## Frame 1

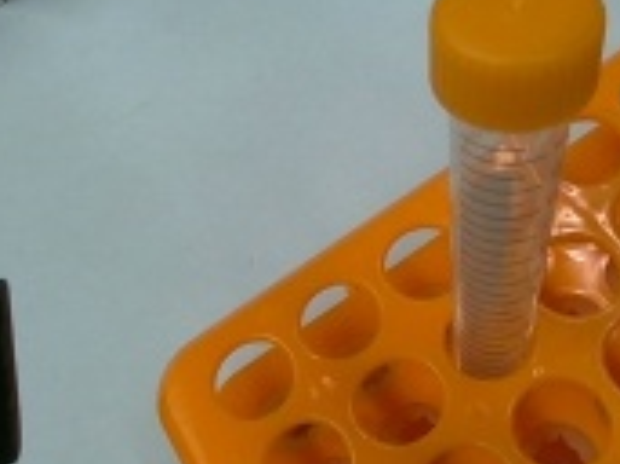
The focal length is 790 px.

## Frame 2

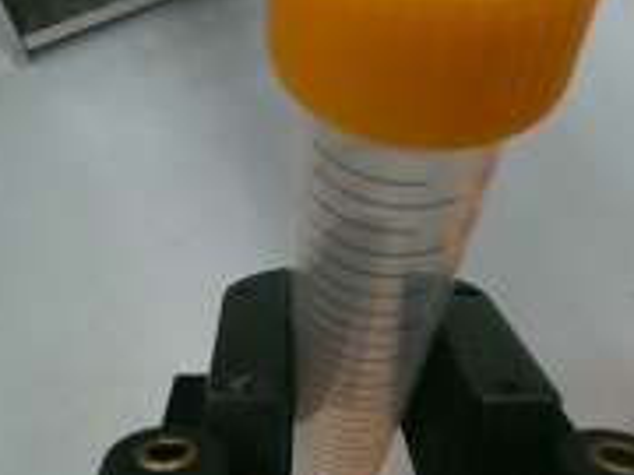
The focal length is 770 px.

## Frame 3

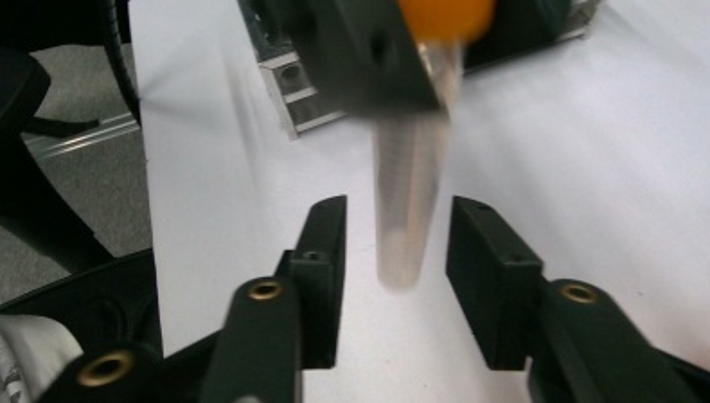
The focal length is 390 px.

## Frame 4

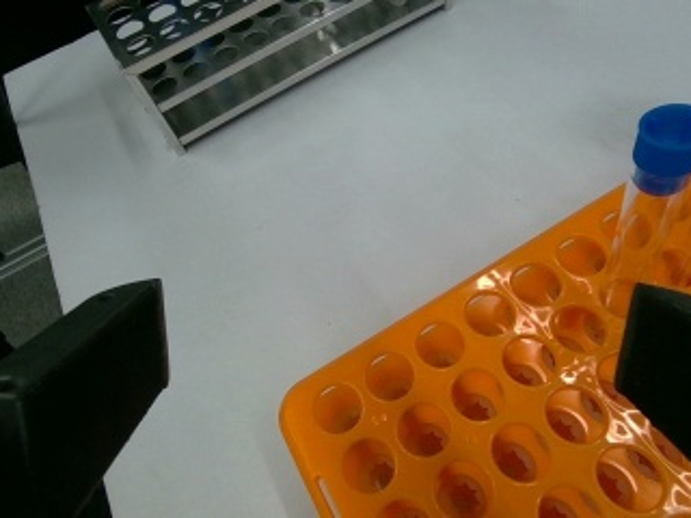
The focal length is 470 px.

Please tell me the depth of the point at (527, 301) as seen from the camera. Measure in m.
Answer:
0.183 meters
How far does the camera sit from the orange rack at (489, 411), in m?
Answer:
0.169 meters
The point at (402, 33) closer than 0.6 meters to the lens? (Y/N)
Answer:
Y
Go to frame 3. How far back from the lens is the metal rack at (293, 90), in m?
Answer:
0.247 meters
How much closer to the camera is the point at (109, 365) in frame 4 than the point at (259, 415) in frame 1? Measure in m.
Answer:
0.096 meters
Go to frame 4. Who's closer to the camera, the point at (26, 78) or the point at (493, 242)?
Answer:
The point at (493, 242)
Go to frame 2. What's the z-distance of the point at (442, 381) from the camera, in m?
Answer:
0.086 meters
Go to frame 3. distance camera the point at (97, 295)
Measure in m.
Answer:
0.391 meters
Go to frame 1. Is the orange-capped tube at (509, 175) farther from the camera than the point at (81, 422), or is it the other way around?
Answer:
The point at (81, 422)
